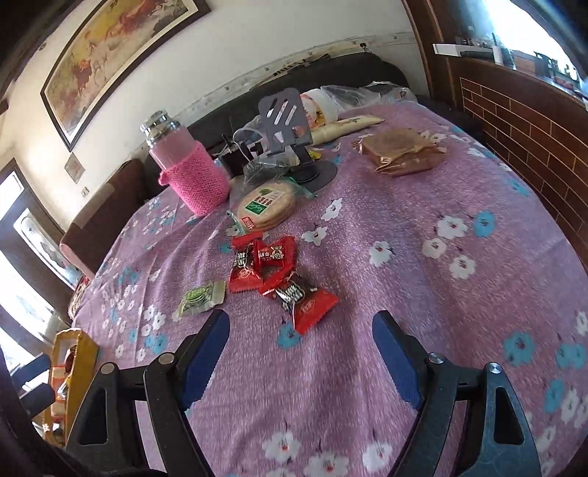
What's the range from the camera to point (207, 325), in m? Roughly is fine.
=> 0.10 m
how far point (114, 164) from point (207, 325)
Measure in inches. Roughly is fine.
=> 92 in
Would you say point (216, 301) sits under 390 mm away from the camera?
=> yep
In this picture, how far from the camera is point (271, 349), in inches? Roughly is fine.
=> 6 in
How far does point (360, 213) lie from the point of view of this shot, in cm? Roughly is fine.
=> 19 cm
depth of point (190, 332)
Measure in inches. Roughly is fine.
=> 8 in
